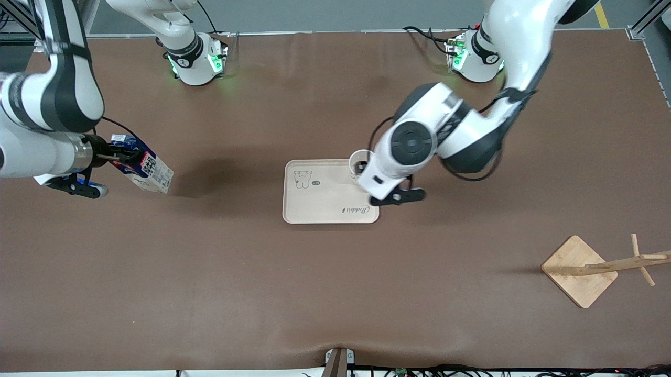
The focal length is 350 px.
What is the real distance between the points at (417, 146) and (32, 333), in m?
1.20
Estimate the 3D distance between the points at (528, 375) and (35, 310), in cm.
141.2
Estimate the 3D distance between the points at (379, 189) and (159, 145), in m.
0.89
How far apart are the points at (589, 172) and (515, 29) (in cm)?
82.1
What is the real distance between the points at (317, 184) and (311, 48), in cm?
56.0
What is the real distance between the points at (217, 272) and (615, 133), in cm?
139.7
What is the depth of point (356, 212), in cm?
109.9
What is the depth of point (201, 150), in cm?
119.4
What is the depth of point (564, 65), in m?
1.29
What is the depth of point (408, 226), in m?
1.08
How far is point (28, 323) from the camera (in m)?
1.00
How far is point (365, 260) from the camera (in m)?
1.05
